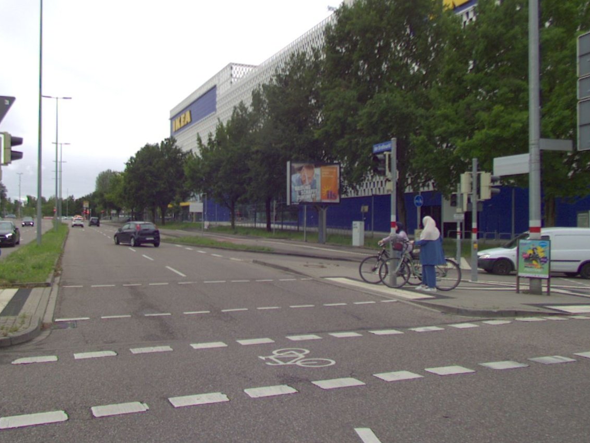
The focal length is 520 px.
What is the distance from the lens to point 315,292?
39.5ft

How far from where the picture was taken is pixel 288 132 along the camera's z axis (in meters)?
48.4

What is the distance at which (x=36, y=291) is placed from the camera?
424 inches

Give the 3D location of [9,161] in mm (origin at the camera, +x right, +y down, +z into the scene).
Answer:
(-5342, -1084, 9079)

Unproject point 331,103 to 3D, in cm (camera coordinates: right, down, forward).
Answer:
(254, -844, 3914)

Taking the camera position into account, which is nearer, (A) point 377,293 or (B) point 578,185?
(A) point 377,293

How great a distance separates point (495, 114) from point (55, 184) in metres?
35.8

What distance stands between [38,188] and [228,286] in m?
14.3

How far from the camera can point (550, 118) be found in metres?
24.3

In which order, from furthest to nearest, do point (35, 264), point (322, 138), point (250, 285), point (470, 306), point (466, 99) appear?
1. point (322, 138)
2. point (466, 99)
3. point (35, 264)
4. point (250, 285)
5. point (470, 306)

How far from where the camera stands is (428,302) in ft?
35.2

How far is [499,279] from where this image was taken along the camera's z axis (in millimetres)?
18383

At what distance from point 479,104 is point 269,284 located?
1869 centimetres

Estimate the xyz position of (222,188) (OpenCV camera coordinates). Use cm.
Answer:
(-861, -376, 6077)

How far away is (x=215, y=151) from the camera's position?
58612 millimetres

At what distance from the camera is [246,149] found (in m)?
54.6

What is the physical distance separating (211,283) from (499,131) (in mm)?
18193

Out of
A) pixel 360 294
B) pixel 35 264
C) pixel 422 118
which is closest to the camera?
pixel 360 294

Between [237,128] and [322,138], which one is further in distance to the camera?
[237,128]

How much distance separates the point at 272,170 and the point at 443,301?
4470cm

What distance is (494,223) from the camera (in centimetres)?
4854

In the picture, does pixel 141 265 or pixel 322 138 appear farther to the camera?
pixel 322 138

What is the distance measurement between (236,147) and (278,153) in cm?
1231
